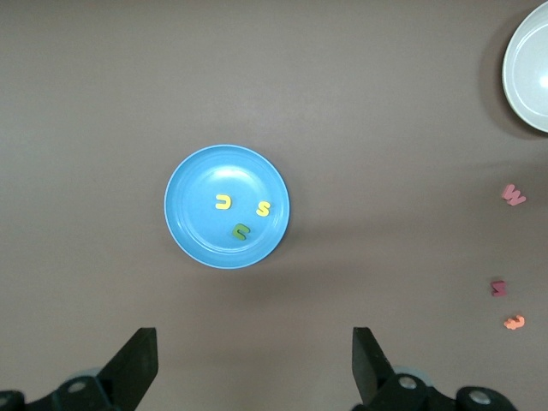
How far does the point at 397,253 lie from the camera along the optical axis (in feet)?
1.807

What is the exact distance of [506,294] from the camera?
557mm

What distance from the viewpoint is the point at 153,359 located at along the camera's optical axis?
14.5cm

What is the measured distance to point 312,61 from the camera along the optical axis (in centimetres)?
51.0

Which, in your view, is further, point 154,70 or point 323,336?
point 323,336

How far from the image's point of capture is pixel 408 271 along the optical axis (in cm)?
55.5

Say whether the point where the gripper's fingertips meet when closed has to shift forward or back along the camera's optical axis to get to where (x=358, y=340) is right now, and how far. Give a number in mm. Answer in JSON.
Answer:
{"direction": "back", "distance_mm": 26}

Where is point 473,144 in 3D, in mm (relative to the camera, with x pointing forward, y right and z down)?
(525, 313, -104)

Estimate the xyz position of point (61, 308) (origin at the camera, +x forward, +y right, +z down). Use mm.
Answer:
(571, -375, 173)

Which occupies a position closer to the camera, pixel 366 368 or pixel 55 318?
pixel 366 368

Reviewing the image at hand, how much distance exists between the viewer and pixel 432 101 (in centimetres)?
51.6

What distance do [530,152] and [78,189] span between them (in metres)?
0.735

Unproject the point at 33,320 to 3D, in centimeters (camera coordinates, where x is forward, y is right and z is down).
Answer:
(57.5, -42.5, 19.5)

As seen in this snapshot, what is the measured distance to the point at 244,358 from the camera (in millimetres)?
579

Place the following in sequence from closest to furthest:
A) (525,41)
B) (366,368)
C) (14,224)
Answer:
(366,368), (525,41), (14,224)

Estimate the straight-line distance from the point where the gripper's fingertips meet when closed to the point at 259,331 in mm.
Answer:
435

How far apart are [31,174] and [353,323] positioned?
59.2cm

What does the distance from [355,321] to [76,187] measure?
1.701ft

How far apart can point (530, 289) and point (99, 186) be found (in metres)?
0.740

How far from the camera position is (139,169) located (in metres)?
0.537

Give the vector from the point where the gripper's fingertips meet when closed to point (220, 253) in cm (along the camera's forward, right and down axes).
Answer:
(37.9, -8.2, 1.1)

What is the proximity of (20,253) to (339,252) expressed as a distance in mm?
539

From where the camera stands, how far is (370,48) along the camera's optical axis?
0.506 meters

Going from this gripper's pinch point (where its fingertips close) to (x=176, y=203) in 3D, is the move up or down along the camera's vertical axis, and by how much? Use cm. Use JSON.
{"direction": "up", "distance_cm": 7.2}

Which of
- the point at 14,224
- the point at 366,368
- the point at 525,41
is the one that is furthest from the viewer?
the point at 14,224

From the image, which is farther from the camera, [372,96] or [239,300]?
[239,300]

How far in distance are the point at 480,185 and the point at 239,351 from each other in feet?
1.612
